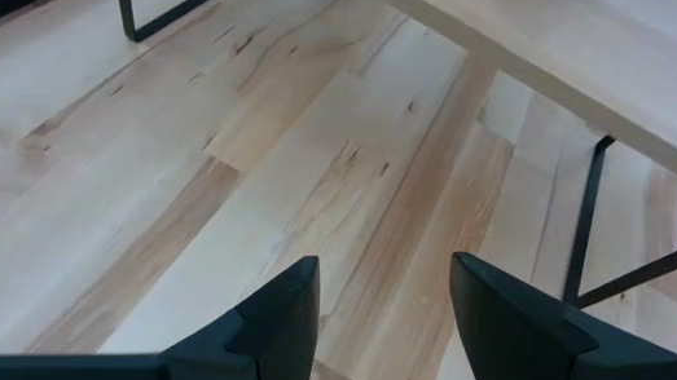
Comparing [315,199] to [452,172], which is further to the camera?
[452,172]

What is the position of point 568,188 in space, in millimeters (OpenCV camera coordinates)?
(210, -2, 377)

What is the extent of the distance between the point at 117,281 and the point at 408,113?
0.864 ft

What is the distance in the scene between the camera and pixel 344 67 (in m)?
0.387

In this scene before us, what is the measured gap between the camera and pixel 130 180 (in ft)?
0.898

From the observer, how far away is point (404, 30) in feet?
1.461

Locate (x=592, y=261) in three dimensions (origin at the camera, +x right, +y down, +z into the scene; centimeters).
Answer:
(20.8, 5.9, 33.6)

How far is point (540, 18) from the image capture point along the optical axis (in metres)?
0.227

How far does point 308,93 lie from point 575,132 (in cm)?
27.9

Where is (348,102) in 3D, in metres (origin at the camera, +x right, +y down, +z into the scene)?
(0.009, -0.075, 0.364)

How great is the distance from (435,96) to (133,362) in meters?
0.394

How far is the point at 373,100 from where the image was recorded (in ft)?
1.228

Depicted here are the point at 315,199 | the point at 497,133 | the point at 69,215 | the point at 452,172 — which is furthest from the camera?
the point at 497,133

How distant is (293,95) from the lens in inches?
13.84

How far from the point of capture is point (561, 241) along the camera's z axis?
13.41 inches

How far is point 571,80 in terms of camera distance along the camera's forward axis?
0.661ft

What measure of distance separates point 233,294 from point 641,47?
0.279 metres

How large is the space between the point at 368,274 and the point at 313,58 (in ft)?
0.682

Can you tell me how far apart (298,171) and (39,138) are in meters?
0.170

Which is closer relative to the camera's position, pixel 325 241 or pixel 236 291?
pixel 236 291

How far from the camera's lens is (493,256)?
31.5 cm

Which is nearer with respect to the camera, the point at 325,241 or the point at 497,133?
the point at 325,241

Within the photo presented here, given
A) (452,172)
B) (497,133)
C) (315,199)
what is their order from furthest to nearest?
(497,133)
(452,172)
(315,199)
